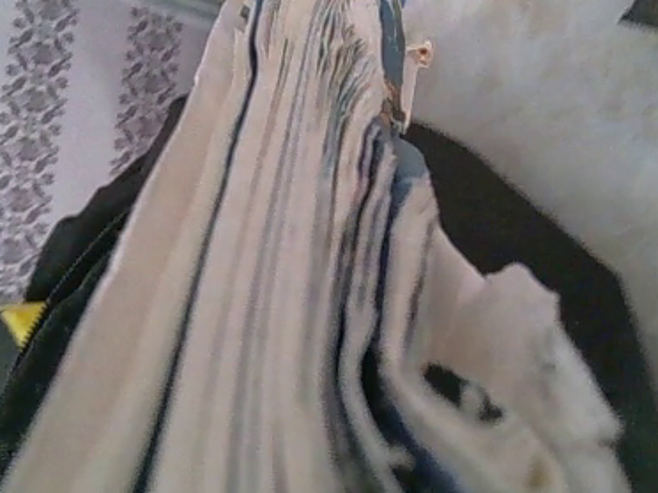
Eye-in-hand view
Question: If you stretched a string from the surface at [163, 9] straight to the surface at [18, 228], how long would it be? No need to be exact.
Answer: Somewhere around 34 cm.

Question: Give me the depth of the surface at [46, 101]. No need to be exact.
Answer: 81 cm, roughly.

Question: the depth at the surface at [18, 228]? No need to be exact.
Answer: Its depth is about 77 cm.

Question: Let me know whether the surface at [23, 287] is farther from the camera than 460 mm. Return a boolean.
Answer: true

